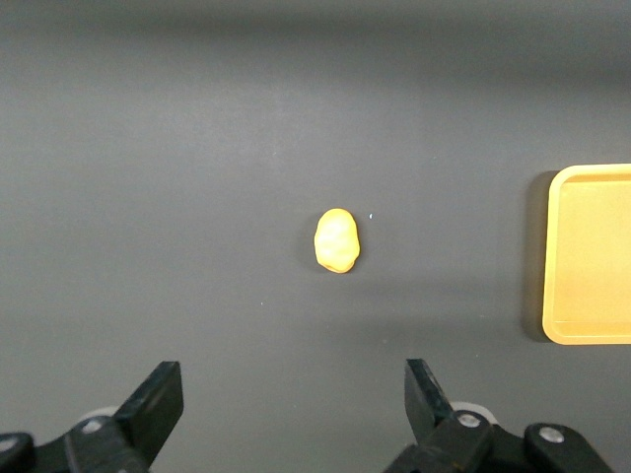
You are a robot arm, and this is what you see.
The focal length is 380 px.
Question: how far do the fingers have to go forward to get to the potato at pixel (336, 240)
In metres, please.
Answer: 0.376

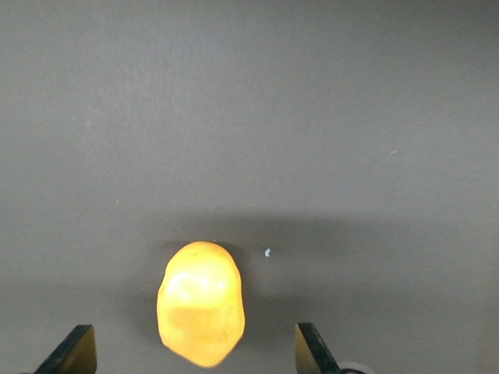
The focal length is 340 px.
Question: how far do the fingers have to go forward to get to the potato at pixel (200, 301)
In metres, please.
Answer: 0.065

